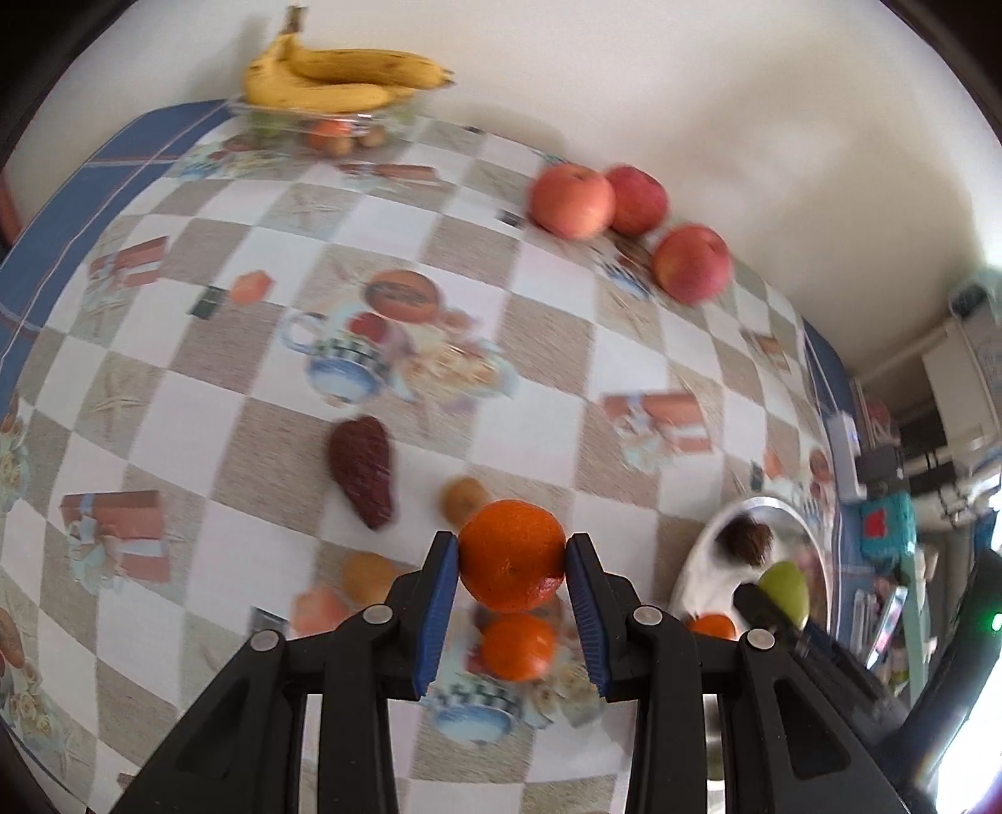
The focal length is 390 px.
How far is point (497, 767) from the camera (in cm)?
15.8
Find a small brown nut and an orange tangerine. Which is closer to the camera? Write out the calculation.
Small brown nut: pixel (464, 498), depth: about 18.5 cm
Orange tangerine: pixel (512, 555), depth: about 11.8 cm
Comparison: 11.8 < 18.5
Answer: orange tangerine
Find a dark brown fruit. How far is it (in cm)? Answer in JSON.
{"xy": [364, 470], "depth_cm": 16.9}
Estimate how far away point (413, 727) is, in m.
0.15
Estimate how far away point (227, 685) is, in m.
0.05
